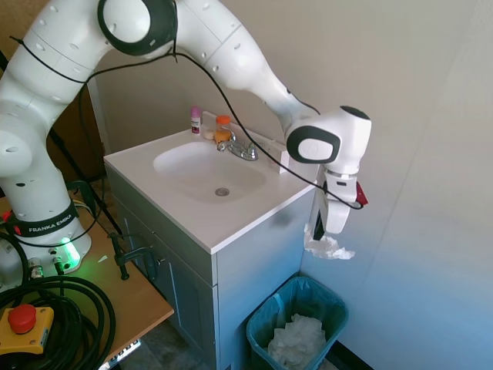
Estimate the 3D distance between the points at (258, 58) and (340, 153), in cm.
25.6
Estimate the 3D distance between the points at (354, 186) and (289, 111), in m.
0.23
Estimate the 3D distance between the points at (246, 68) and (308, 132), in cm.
17.5
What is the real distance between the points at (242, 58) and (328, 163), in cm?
27.2
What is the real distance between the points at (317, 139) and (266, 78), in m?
0.17
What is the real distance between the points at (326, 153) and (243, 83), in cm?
21.8
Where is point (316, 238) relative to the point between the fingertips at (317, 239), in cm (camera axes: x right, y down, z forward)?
-0.5, -0.4, -1.1
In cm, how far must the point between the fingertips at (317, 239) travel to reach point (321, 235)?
2.5
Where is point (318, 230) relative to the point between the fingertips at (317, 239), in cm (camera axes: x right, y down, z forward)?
-0.5, -2.7, -2.9
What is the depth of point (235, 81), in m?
0.56
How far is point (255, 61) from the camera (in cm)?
54.5
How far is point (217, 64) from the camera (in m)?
0.54
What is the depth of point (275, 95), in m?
0.68
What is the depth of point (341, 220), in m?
0.65
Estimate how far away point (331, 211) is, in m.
0.65
